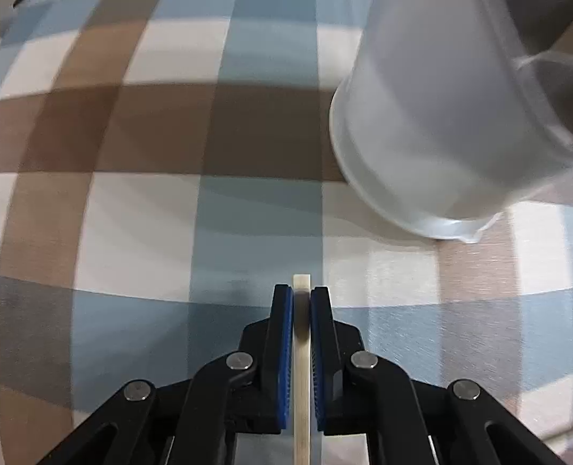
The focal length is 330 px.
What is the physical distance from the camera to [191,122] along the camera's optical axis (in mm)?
170

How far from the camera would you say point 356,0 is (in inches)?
8.55

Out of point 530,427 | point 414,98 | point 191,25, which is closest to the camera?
point 414,98

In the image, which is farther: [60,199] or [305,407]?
[60,199]

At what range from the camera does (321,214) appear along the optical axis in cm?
16.3

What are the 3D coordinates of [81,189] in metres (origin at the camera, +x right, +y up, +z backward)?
(-0.112, 0.022, -0.154)

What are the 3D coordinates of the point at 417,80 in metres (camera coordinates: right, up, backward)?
(0.038, 0.044, -0.082)

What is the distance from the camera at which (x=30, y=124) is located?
0.160 m

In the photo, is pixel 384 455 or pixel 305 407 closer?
pixel 384 455

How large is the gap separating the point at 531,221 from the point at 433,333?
0.110 m

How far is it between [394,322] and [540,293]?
0.112m

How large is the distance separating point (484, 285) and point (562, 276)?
0.080 metres

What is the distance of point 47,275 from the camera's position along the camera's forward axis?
0.140 m

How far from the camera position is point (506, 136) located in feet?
0.235

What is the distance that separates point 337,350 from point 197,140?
132 mm

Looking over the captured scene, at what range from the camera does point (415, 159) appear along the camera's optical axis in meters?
0.109

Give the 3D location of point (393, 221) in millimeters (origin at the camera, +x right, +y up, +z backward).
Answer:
(52, 5, -153)

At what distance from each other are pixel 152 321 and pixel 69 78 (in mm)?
173

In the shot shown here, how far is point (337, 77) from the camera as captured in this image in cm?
18.9

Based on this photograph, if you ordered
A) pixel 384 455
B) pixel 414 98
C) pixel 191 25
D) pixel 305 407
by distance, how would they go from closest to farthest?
pixel 384 455, pixel 414 98, pixel 305 407, pixel 191 25

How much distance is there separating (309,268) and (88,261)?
112mm

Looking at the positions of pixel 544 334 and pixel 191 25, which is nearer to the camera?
pixel 544 334

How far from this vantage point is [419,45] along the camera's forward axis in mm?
73
